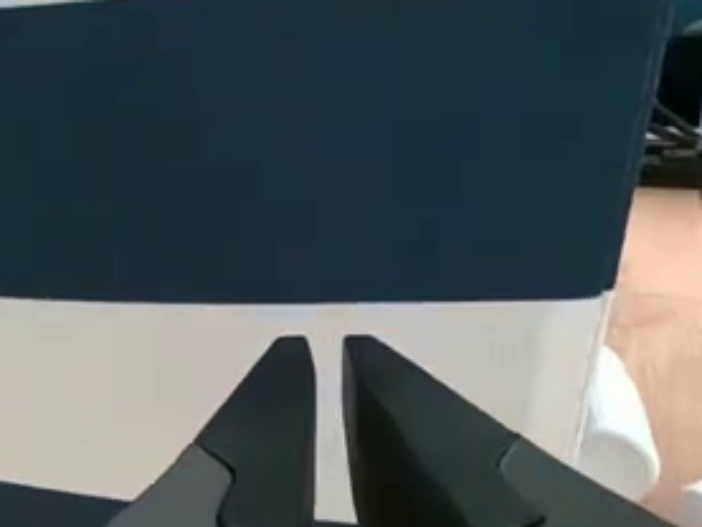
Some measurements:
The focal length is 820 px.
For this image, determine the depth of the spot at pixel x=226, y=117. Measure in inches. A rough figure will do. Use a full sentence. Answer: The spot at pixel x=226, y=117 lies at roughly 6 inches from the camera.
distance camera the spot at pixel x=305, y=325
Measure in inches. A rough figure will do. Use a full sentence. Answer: The spot at pixel x=305, y=325 sits 7 inches from the camera.
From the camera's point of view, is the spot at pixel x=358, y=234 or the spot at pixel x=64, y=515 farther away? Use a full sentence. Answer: Between the spot at pixel x=358, y=234 and the spot at pixel x=64, y=515, the one that lies farther from the camera is the spot at pixel x=64, y=515.
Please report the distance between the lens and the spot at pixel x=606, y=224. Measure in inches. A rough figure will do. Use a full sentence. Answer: The camera is separated from the spot at pixel x=606, y=224 by 6 inches.
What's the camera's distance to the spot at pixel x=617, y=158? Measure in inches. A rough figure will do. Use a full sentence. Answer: The picture puts the spot at pixel x=617, y=158 at a depth of 6 inches.
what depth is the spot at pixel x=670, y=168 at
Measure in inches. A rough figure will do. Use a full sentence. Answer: The distance from the camera to the spot at pixel x=670, y=168 is 27 inches.
